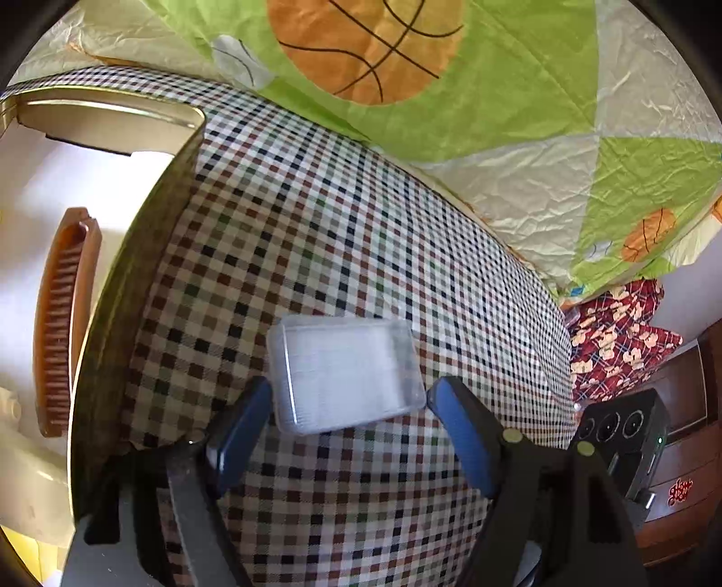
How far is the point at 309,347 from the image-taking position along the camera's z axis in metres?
0.120

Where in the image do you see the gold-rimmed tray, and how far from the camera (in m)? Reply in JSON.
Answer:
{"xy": [136, 253], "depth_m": 0.075}

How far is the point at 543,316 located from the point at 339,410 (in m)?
0.404

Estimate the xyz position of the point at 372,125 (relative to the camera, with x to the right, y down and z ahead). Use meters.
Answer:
(0.017, -0.162, 0.206)

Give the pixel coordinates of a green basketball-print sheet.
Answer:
[406,67]

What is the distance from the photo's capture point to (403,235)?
0.741ft

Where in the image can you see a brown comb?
(63,325)

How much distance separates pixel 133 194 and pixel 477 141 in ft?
0.897

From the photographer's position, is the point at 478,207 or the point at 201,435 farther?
the point at 478,207

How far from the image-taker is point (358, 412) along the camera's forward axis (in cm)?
11.5

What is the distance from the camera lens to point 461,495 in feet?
0.532

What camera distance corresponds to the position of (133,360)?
0.299ft

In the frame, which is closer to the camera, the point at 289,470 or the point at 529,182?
the point at 289,470

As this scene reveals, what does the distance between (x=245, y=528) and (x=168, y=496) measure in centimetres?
3.8

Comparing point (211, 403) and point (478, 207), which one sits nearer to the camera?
point (211, 403)

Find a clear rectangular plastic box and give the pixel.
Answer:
(345,372)

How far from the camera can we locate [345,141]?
23.5 centimetres

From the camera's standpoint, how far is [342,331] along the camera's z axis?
0.130 meters

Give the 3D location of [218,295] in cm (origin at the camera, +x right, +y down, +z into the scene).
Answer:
(-6.7, -0.6, 12.5)

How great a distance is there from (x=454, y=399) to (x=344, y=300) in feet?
0.305

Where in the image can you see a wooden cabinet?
[677, 474]

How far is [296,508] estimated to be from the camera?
10.5 cm
